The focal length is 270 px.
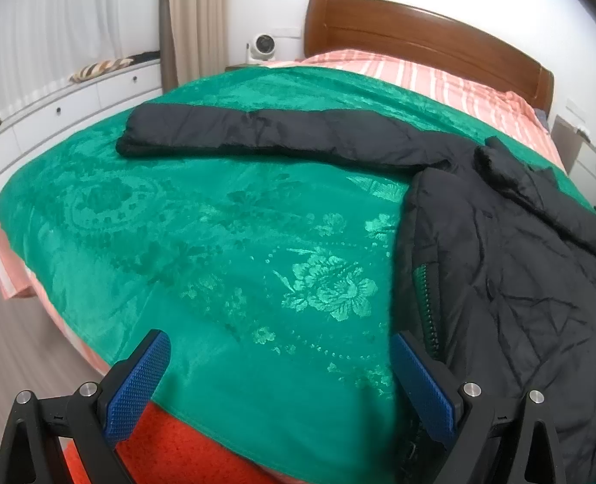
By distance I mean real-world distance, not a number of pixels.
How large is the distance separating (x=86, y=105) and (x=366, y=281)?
183.7 centimetres

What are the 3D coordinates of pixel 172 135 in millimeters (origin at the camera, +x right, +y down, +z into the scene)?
(-154, -137, 288)

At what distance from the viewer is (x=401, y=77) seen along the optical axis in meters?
1.141

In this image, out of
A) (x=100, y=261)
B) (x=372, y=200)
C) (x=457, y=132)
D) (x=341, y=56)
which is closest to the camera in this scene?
(x=100, y=261)

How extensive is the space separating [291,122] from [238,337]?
28.6 centimetres

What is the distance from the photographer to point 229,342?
134mm

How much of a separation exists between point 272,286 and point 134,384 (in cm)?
10.6

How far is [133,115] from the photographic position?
0.978 feet

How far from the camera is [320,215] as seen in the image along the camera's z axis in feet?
0.728

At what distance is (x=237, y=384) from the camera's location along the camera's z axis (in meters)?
0.118

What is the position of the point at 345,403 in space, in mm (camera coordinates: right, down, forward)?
(25, 80, 114)

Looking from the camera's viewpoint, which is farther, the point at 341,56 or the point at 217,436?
the point at 341,56

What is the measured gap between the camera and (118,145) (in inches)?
11.17

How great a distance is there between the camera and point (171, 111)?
1.034 feet

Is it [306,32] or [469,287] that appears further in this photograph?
[306,32]

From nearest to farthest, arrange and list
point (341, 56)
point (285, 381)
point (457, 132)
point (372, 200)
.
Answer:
point (285, 381), point (372, 200), point (457, 132), point (341, 56)

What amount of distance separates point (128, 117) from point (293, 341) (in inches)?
14.83

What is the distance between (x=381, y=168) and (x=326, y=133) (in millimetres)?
81

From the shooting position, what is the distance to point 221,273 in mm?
168

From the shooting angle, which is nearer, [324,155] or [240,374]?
[240,374]

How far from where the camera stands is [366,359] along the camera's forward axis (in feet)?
0.438

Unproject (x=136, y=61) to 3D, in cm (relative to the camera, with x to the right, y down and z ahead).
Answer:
(-108.4, -129.3, 128.3)

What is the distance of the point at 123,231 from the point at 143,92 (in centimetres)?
191.5
